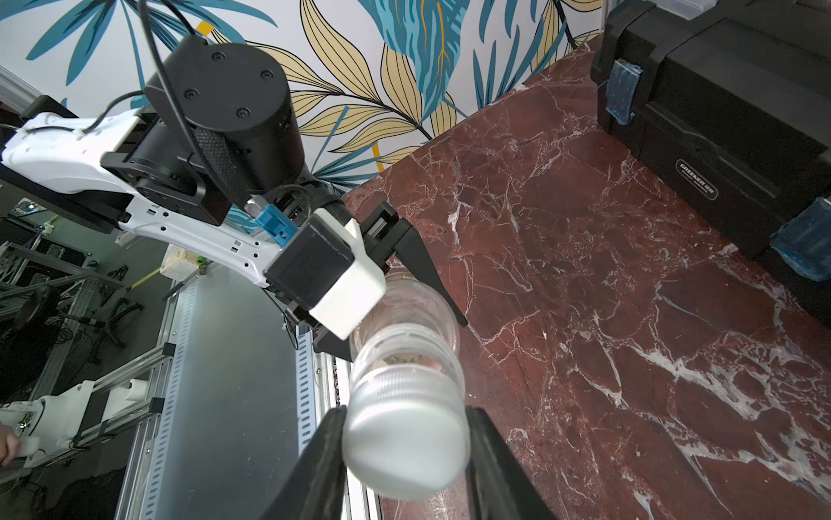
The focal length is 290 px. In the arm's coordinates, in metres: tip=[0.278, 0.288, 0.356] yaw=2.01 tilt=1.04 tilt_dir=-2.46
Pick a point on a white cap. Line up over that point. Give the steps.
White cap: at (404, 432)
Where the gripper would land: (410, 422)
Offset right in the image ≈ 0.005 m (measured parallel to the ground, though from here the point appears left of the landing spot)
Offset up in the image ≈ -0.003 m
Image right, in the arm's axes = (cos(yaw), sin(yaw)) = (cos(2.01), sin(2.01)) = (-0.425, 0.905)
Image up, in the arm's axes = (-sin(yaw), cos(yaw)) = (-0.905, -0.425)
Move = offset right · image right + offset up · image up = 0.005 · (-0.425, 0.905) + (-0.003) · (-0.905, -0.425) = (0.001, 0.006) m
Goal = tip + move = (0.278, 0.288) + (0.001, 0.006) = (0.279, 0.294) m
Length of the move = √(0.001² + 0.006²) = 0.006 m
Lined up before moving (within 0.02 m)? 0.006 < 0.02, so yes
